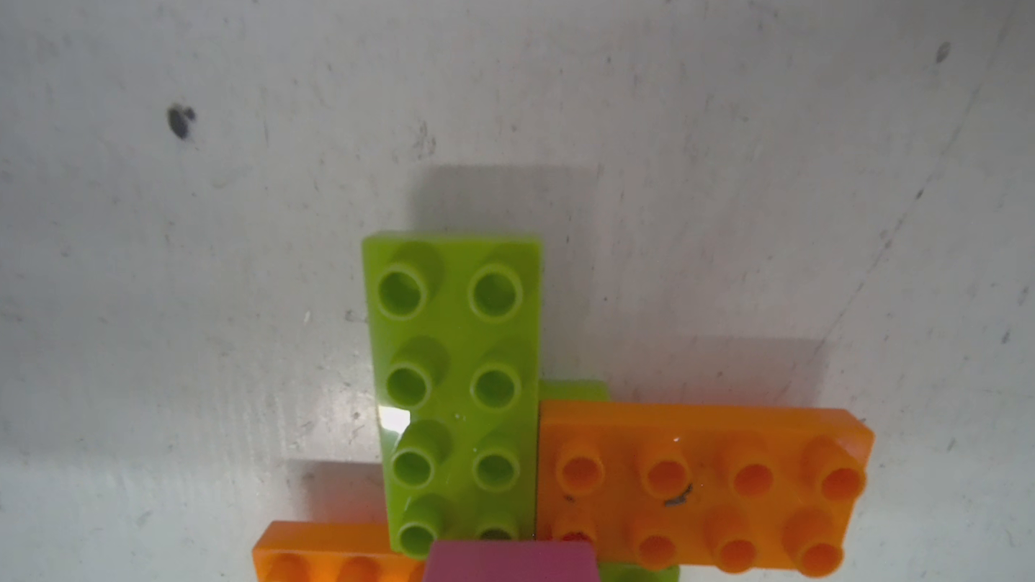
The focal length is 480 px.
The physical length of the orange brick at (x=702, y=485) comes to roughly six centimetres.
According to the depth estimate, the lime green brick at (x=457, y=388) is nine centimetres from the camera.
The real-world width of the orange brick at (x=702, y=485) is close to three centimetres.
